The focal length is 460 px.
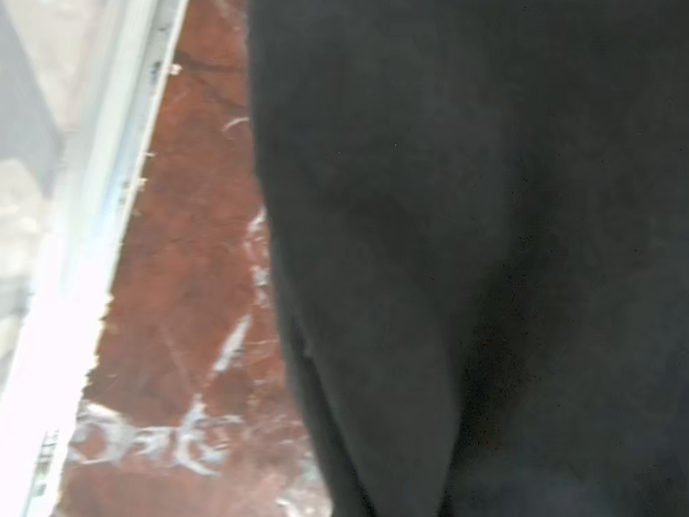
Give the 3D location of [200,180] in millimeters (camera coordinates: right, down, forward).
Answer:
(-42, -22, 147)

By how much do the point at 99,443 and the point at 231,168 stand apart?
101 mm

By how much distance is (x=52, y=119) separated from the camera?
0.710ft

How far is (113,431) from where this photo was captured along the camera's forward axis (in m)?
0.172

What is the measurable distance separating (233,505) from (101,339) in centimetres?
6.7

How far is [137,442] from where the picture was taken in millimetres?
169

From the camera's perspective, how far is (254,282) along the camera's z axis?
0.146 m

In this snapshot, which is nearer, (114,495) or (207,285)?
(207,285)

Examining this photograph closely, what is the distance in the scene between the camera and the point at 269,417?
15.0 centimetres

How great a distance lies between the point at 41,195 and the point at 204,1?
0.136 m

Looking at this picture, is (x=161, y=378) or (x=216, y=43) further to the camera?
(x=161, y=378)

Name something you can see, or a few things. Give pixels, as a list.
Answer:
- black cloth (611, 174)

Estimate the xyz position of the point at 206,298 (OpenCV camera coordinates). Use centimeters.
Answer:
(-4.1, 1.1, 15.2)

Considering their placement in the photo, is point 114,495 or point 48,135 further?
point 48,135

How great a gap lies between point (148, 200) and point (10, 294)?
0.127 metres

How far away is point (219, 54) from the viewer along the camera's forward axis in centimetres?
13.9

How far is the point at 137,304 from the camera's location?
0.161 m

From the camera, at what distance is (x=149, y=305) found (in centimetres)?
16.0
